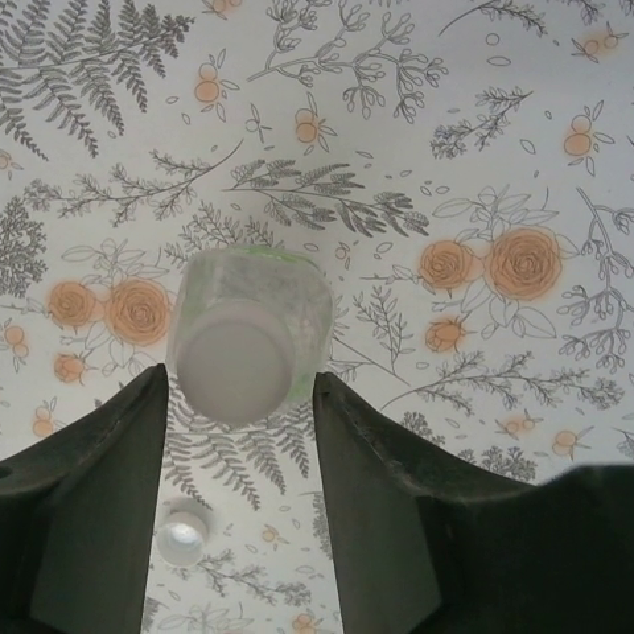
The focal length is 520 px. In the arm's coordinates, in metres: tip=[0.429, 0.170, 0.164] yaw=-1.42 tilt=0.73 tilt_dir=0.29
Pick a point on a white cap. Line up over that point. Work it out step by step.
White cap: pixel (237, 373)
Spot straight below the gripper: (240, 381)
Offset right in the picture ≈ 0.000 m
Offset up in the picture ≈ 0.004 m
Picture right, in the arm's axes = (cos(yaw), sin(yaw)) = (cos(-1.42), sin(-1.42)) = (0.150, -0.989)
Picture up, in the arm's axes = (-sin(yaw), cos(yaw)) = (0.989, 0.150)
Move = offset right * picture right + offset up * picture up = 0.000 * (0.150, -0.989) + 0.004 * (0.989, 0.150) = (0.004, 0.001) m
Target = tip + move = (0.429, 0.170) + (0.004, 0.001) = (0.433, 0.171) m
Distance to move = sqrt(0.004^2 + 0.001^2) = 0.004 m
Lined up to begin with (within 0.02 m)? 0.004 < 0.02, so yes
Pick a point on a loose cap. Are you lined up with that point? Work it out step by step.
Loose cap: pixel (181, 535)
Spot straight below the gripper: (240, 381)
Offset right in the picture ≈ -0.058 m
Offset up in the picture ≈ -0.146 m
Picture right, in the arm's axes = (cos(yaw), sin(yaw)) = (cos(-1.42), sin(-1.42)) = (0.150, -0.989)
Picture up, in the arm's axes = (-sin(yaw), cos(yaw)) = (0.989, 0.150)
Move = offset right * picture right + offset up * picture up = -0.058 * (0.150, -0.989) + (-0.146) * (0.989, 0.150) = (-0.153, 0.035) m
Target = tip + move = (0.429, 0.170) + (-0.153, 0.035) = (0.276, 0.205) m
Distance to move = sqrt((-0.153)^2 + 0.035^2) = 0.157 m
Lined up (within 0.02 m)? 0.157 >= 0.02, so no
